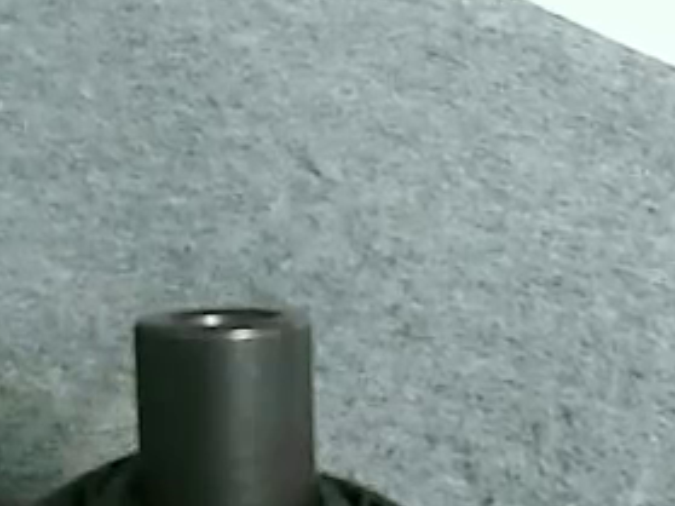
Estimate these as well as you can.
est. distance the spot at pixel (664, 313) to the spot at pixel (458, 301) (cm) = 6.4
the spot at pixel (231, 466) depth (cm) = 11.7
Distance (the spot at pixel (231, 466), the spot at pixel (429, 81)) (cm) = 27.8
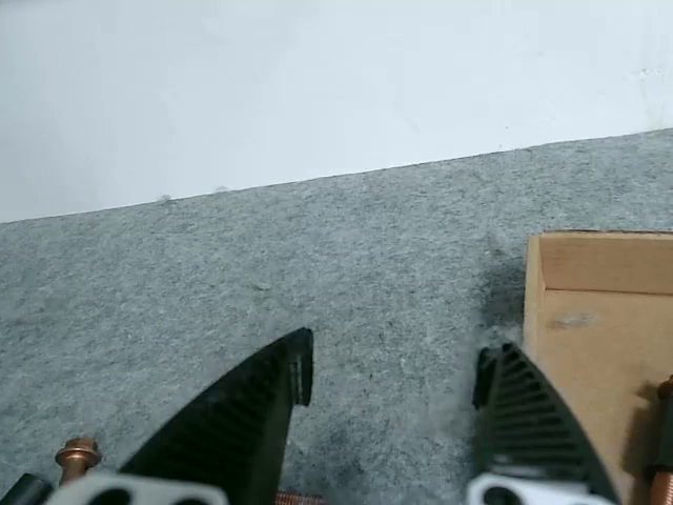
est. distance the spot at pixel (535, 185) to the spot at pixel (652, 258) (cm) = 14.0
the spot at pixel (393, 258) depth (cm) = 33.6
Distance (the spot at pixel (302, 67), the spot at pixel (393, 258)) (cm) = 19.1
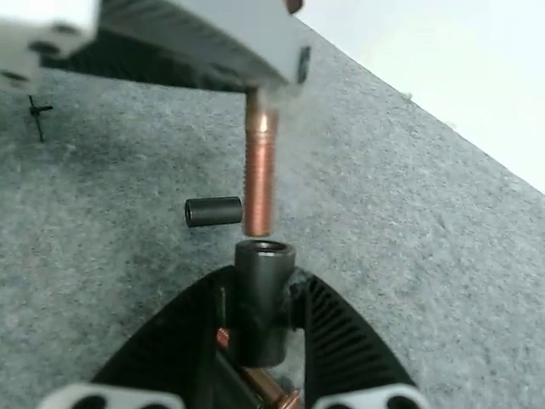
est. distance the spot at pixel (430, 285) to the spot at pixel (259, 373) (cm) = 14.0
the spot at pixel (129, 302) depth (cm) = 19.4
Distance (the spot at pixel (487, 71), the spot at pixel (382, 39)) (cm) = 12.8
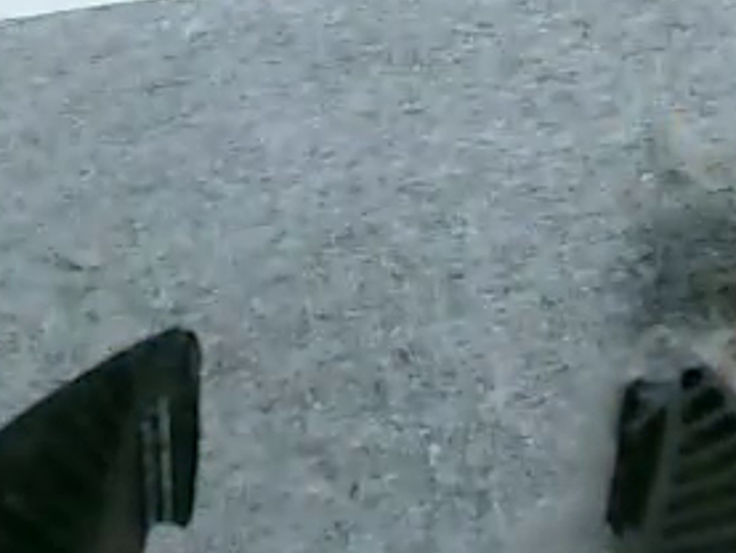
est. distance the spot at pixel (115, 158) to the spot at pixel (389, 190) (cm) = 9.4
the spot at pixel (264, 543) depth (cm) = 25.6
Distance (the spot at pixel (11, 277), the spot at pixel (700, 89)) (cm) = 20.7
